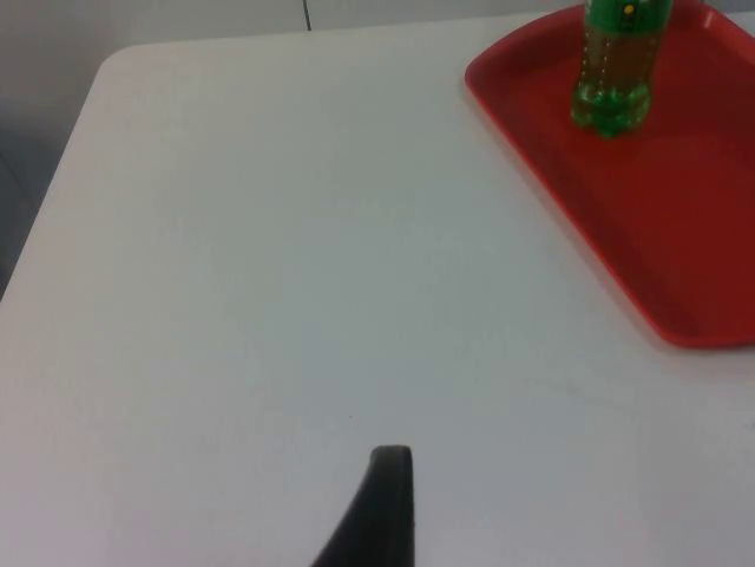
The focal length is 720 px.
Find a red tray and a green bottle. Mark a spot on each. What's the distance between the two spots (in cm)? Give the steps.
Red tray: at (658, 197), depth ≈ 54.8 cm
Green bottle: at (622, 28), depth ≈ 52.0 cm
Gap in the image plane ≈ 12.2 cm
Depth gap = 54.8 − 52.0 = 2.8 cm
Straight-line distance = √(gap in the image plane² + depth gap²) = √(12.2² + 2.8²) = 12.5 cm
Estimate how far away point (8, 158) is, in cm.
85.8
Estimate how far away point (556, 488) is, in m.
0.409
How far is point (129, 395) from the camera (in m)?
0.473
